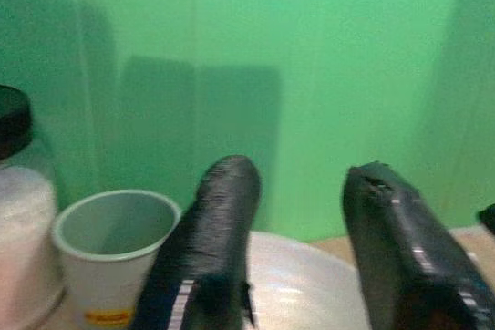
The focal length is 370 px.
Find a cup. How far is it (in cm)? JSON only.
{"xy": [105, 262], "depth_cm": 23.6}
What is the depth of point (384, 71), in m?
0.34
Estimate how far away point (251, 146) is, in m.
0.34
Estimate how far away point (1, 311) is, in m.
0.24
